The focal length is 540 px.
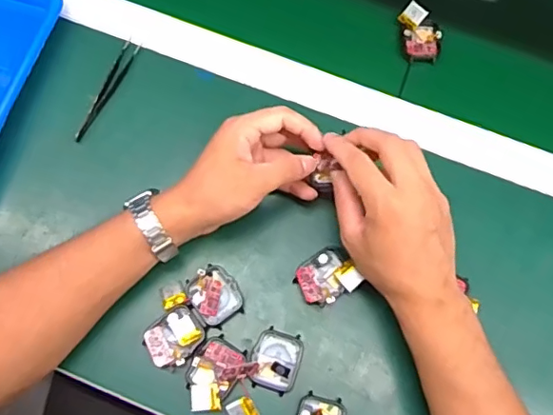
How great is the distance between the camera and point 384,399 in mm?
430

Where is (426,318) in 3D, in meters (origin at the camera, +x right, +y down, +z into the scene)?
(0.106, 0.078, 0.384)

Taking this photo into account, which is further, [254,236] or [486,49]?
[486,49]

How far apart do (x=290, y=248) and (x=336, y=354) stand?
9.5 centimetres

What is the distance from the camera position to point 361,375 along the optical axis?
17.17 inches

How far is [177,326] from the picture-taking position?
433 mm

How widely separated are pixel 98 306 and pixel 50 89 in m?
0.21

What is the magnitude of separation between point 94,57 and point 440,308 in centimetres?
37.3

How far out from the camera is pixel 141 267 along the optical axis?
0.42 m

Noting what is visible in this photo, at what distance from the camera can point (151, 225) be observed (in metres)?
0.41

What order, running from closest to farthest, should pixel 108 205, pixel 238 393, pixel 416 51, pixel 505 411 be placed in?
pixel 505 411 → pixel 238 393 → pixel 108 205 → pixel 416 51

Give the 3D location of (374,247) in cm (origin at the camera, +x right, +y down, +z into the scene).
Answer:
(7.0, 2.8, 38.9)

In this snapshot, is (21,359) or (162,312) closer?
(21,359)

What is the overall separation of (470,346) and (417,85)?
565 millimetres

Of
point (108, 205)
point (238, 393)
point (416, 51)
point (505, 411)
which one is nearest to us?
point (505, 411)

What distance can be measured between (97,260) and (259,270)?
13.4cm

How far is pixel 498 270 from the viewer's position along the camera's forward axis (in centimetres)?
46.9

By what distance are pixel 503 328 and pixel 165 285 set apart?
28.2cm

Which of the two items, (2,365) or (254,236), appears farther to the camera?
(254,236)

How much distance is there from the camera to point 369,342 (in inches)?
17.53

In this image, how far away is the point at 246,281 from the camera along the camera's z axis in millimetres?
454

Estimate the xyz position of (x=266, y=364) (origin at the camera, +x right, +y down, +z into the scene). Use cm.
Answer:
(-0.8, 12.5, 43.0)

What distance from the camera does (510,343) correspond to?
449 millimetres
